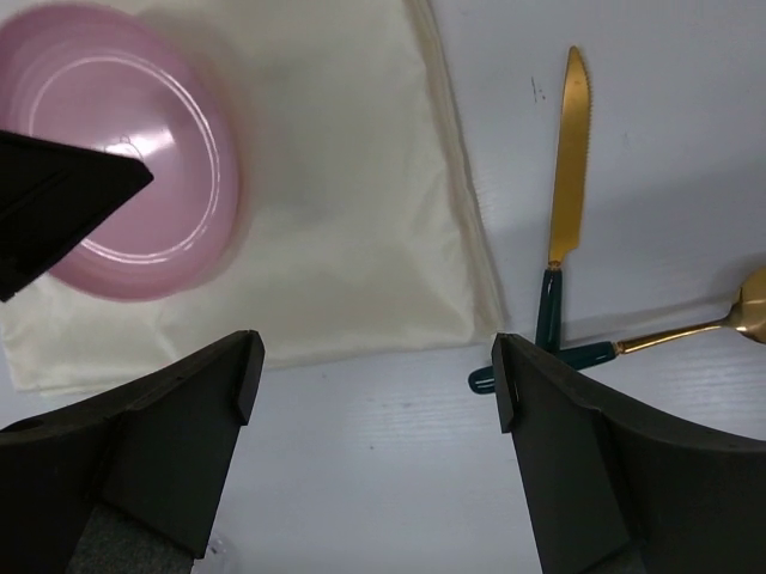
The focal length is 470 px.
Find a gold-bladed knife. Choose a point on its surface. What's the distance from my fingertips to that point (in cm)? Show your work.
Where the fingertips would meet: pixel (375, 344), depth ≈ 14.9 cm
Gold-bladed knife: pixel (576, 107), depth ≈ 24.6 cm
Forward = object depth - fingertip depth = 24.6 - 14.9 = 9.7 cm
Right of the fingertips ≈ 10.2 cm
Down from the fingertips ≈ -11.2 cm
Straight-line distance = √(forward² + right² + down²) = √(9.7² + 10.2² + (-11.2)²) = 18.0 cm
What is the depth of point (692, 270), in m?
0.245
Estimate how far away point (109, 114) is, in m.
0.352
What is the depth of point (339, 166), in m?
0.299
